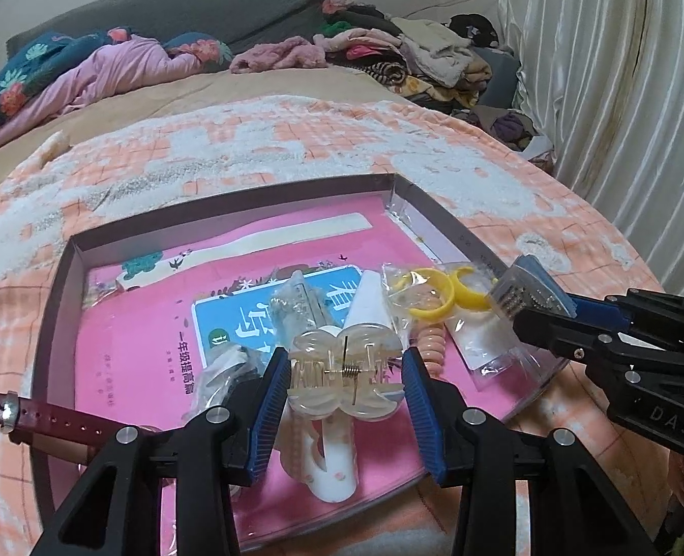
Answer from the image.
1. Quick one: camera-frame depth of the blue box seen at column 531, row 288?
Approximately 135 mm.
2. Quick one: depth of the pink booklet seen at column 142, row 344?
Approximately 164 mm.
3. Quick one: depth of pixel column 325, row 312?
Approximately 181 mm.
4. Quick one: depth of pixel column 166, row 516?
Approximately 98 mm.
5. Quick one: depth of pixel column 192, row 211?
Approximately 225 mm.
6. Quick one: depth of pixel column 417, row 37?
Approximately 1306 mm.
